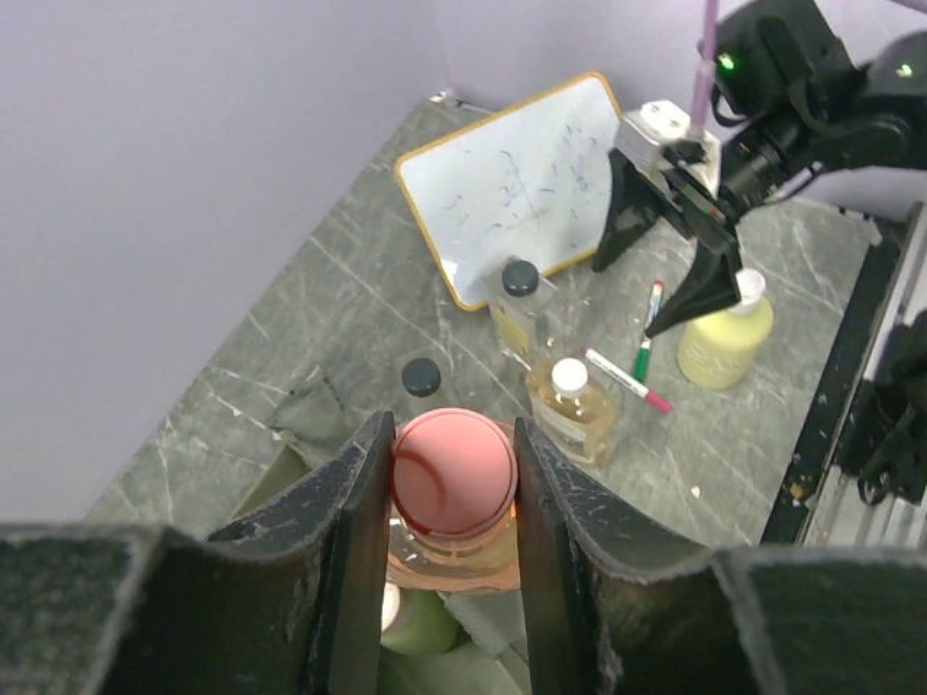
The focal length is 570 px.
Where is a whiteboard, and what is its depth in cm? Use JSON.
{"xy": [516, 184], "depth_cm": 72.1}
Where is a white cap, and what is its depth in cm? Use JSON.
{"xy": [568, 375], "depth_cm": 48.6}
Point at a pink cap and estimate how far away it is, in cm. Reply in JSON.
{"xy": [455, 469], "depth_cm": 12.3}
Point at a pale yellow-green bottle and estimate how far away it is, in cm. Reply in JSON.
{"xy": [722, 340], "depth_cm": 55.5}
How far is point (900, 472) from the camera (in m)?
0.564
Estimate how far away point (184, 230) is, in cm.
67.2
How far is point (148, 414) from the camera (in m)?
0.740
